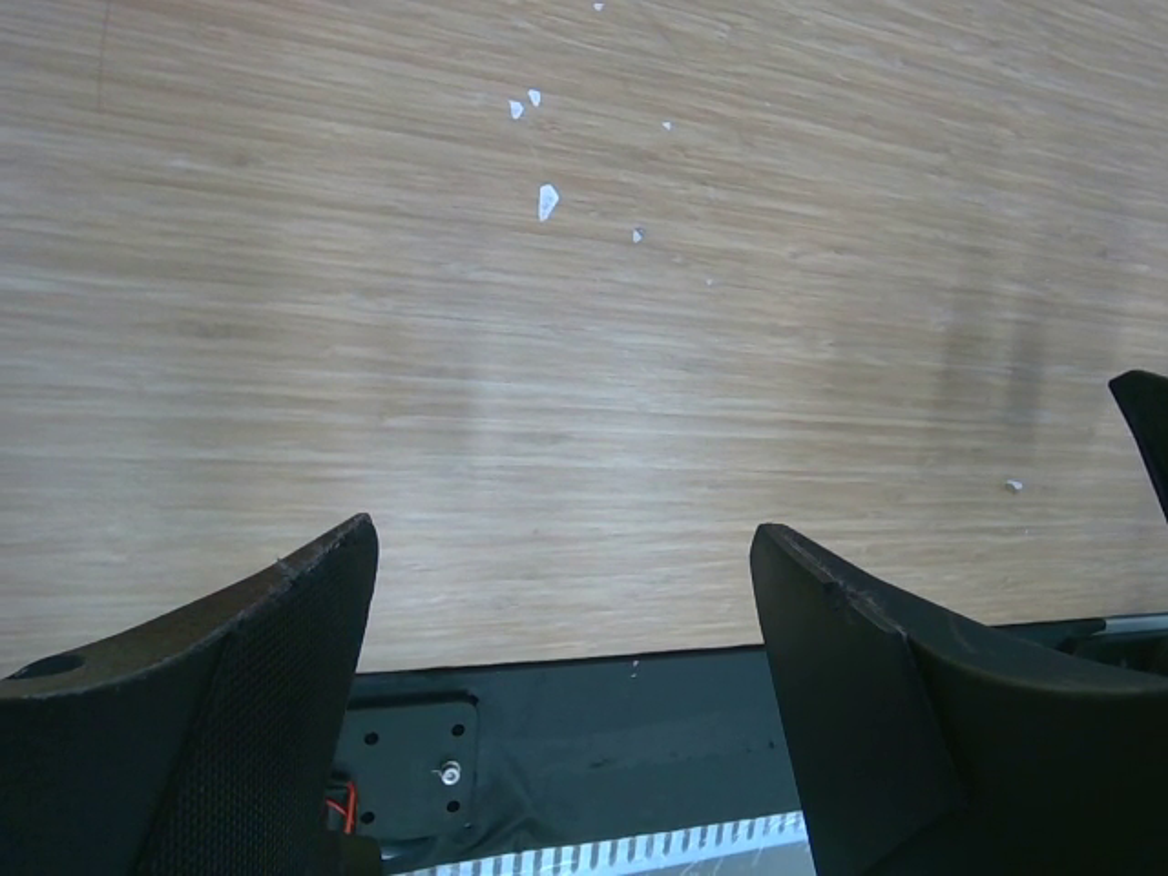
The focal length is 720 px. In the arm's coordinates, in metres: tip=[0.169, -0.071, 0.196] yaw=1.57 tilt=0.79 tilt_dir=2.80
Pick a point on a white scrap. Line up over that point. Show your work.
White scrap: pixel (550, 196)
Where the gripper would land: (437, 425)
Error right in the image ≈ 0.053 m
Error up in the image ≈ 0.103 m
Image right, in the arm's axes = (cos(yaw), sin(yaw)) = (cos(1.57), sin(1.57)) = (0.001, 1.000)
Image up, in the arm's axes = (-sin(yaw), cos(yaw)) = (-1.000, 0.001)
Move = error right * image right + error up * image up = 0.053 * (0.001, 1.000) + 0.103 * (-1.000, 0.001) = (-0.103, 0.053) m
New position = tip + move = (0.169, -0.071) + (-0.103, 0.053) = (0.066, -0.018) m
Distance to move = sqrt((-0.103)^2 + 0.053^2) = 0.116 m
Lined up before the move (within 0.02 m)? 0.116 >= 0.02, so no
